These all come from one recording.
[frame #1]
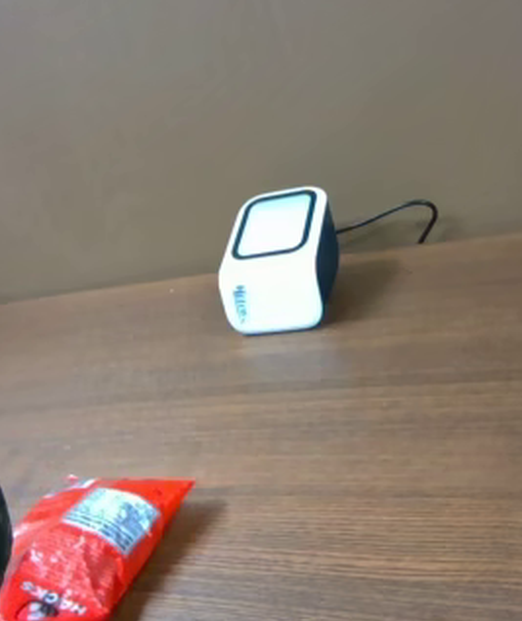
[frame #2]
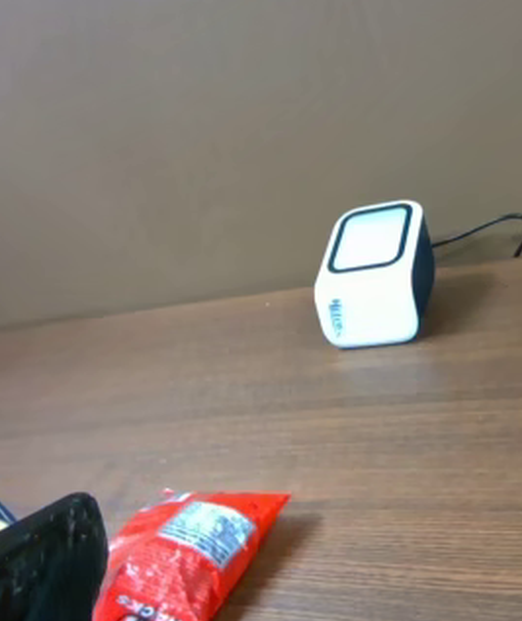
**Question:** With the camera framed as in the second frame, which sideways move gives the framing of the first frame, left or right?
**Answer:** right

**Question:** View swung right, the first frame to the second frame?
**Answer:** no

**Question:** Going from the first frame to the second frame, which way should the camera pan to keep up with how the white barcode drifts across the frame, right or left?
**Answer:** right

